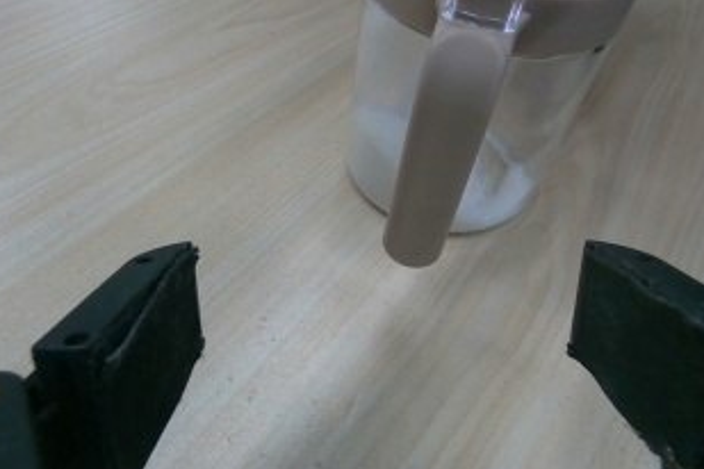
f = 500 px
Operator: Any idea how wide the long beige handle at column 468, row 58 is?
Robot: 17 mm
Operator: How far into the scene is the long beige handle at column 468, row 58, counting from the camera?
Robot: 107 mm
